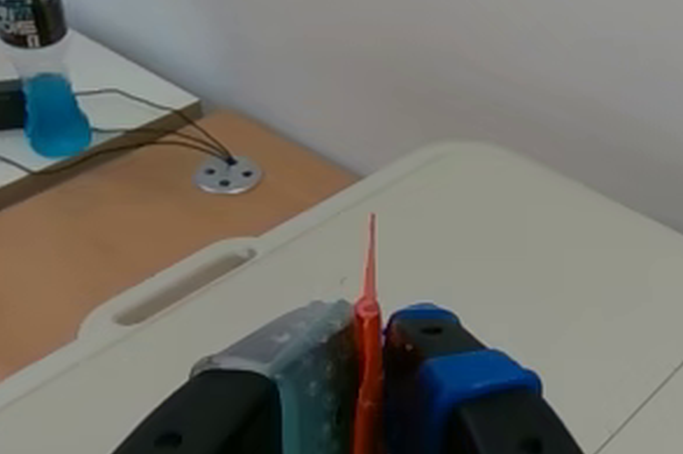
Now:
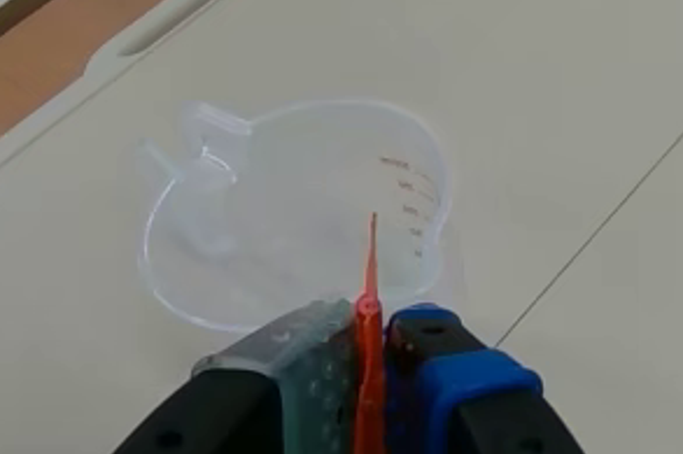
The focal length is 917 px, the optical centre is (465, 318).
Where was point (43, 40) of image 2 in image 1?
[1, 242]
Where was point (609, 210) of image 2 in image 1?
out of view
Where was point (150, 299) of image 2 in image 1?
out of view
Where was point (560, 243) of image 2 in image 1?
out of view
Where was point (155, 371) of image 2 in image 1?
out of view
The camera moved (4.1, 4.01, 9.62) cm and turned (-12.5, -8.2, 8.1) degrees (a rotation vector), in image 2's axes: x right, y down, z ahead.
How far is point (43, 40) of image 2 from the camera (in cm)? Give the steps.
Same point in image 1: (1, 242)
Lens distortion: small
With the camera's turn undone = (1, 242) rotated by (12.5, 8.2, -8.1) degrees = (124, 102)
Shift in x = 124 - 43 = 81 px
Pixels from centre = 124 - 465 = -341 px
Depth = (focal length × move right - pixels from centre × move ahead) / shift = (917 × 4.1 - (-341) × 9.62) / 81 = (3759.7 - (-3280.42)) / 81 = 7040.12 / 81 = 86.9 cm
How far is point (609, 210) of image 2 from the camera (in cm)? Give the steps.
Same point in image 1: out of view, so can't triangulate
Depth by eye ≈ 36.2 cm
